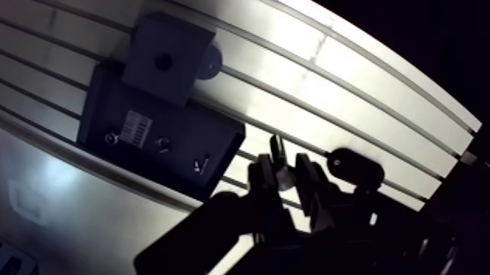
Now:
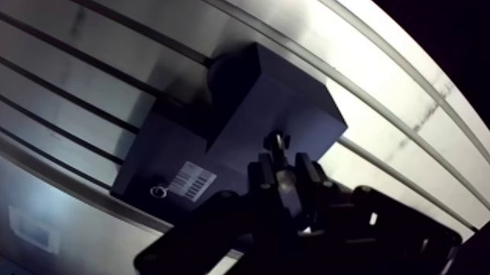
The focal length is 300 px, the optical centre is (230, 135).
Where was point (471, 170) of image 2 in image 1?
[400, 102]
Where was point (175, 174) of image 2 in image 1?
[122, 123]
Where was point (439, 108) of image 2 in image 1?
[330, 39]
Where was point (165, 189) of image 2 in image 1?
[116, 136]
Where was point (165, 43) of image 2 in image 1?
[106, 24]
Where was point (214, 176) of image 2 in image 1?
[151, 121]
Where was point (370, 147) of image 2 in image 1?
[272, 82]
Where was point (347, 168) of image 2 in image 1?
[258, 105]
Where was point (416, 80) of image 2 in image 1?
[298, 18]
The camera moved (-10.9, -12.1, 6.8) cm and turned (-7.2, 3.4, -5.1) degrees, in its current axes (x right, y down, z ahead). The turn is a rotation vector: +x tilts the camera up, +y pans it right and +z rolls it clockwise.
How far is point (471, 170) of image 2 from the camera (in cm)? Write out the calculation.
Match in image 1: (400, 102)
Lens distortion: too large to triangulate
Depth by eye ≈ 30.7 cm
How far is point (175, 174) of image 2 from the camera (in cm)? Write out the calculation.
Match in image 1: (122, 123)
Lens distortion: too large to triangulate
Depth by eye ≈ 31.1 cm
